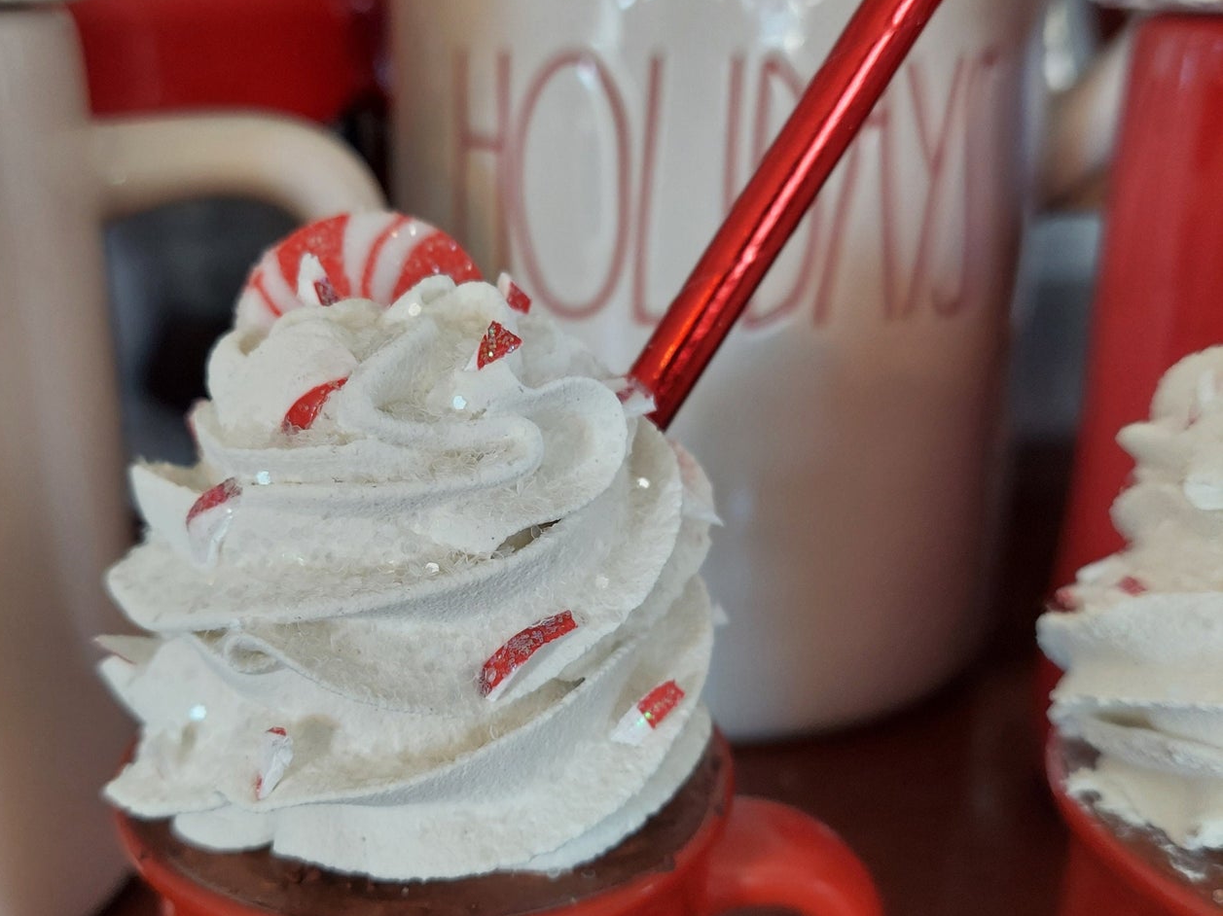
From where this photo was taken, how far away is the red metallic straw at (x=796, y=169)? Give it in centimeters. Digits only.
20.3
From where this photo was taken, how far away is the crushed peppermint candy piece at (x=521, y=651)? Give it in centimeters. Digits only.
18.5
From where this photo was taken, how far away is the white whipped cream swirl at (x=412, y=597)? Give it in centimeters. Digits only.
18.4
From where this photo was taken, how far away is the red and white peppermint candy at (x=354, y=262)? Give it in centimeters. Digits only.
20.8
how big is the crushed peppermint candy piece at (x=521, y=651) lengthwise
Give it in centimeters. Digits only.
1.1
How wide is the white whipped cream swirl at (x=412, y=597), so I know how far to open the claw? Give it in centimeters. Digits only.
6.0
